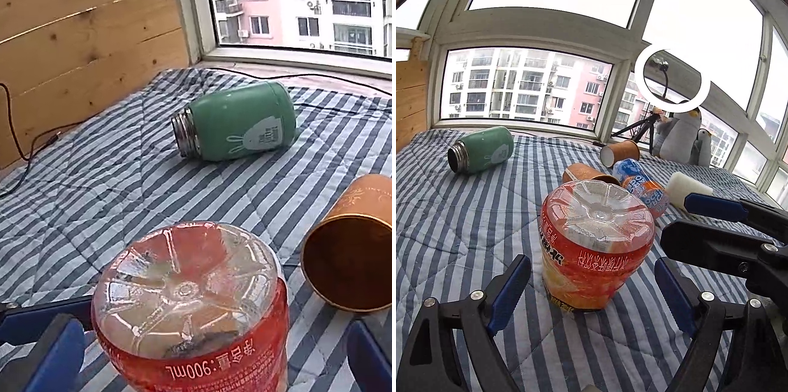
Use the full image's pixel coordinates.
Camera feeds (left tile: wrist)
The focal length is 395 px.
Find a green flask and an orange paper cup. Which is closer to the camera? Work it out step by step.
Green flask: at (235, 122), depth ≈ 39.7 cm
Orange paper cup: at (359, 256), depth ≈ 25.5 cm
Compare the depths: 25.5 < 39.7
Closer to the camera: orange paper cup
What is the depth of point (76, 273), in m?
0.318
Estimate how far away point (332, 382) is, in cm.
20.7
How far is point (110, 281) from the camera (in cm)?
17.0
